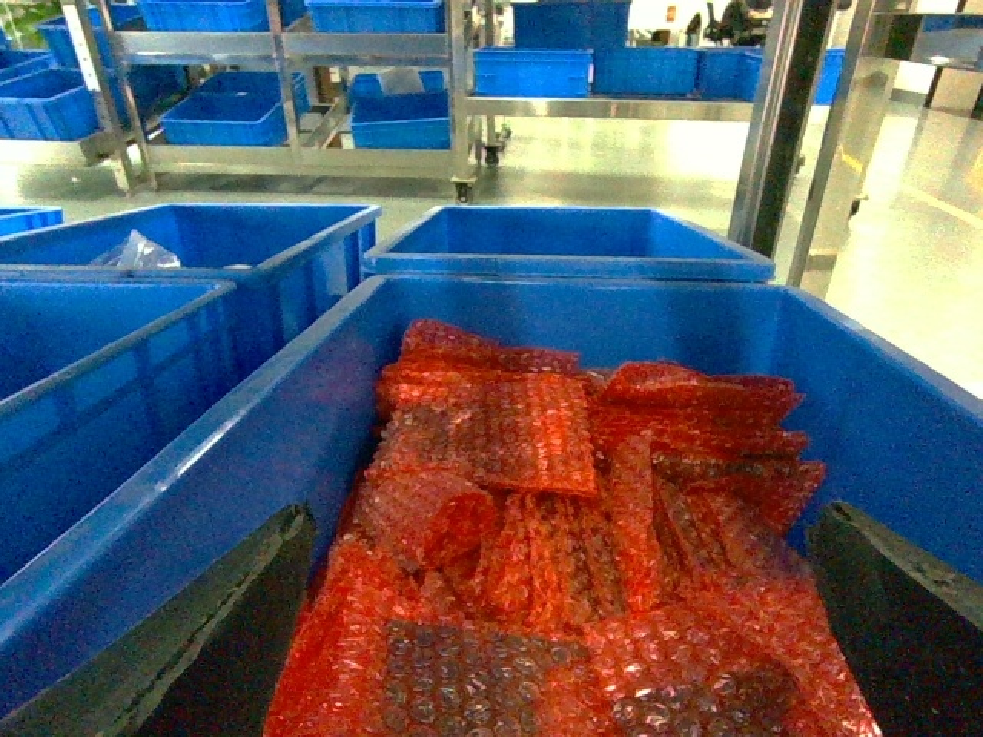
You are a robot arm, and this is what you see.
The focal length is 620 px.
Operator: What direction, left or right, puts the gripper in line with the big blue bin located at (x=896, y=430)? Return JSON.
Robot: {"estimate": "right"}
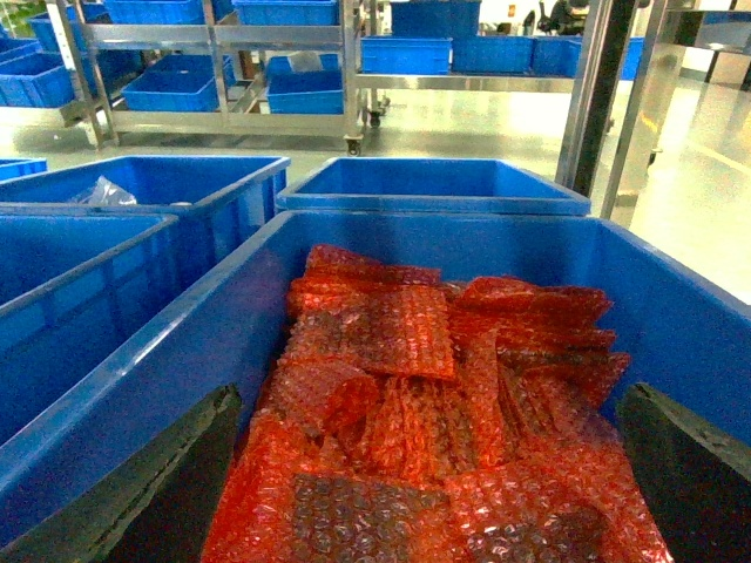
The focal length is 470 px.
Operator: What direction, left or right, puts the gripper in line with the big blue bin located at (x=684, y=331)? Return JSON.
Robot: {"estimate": "right"}
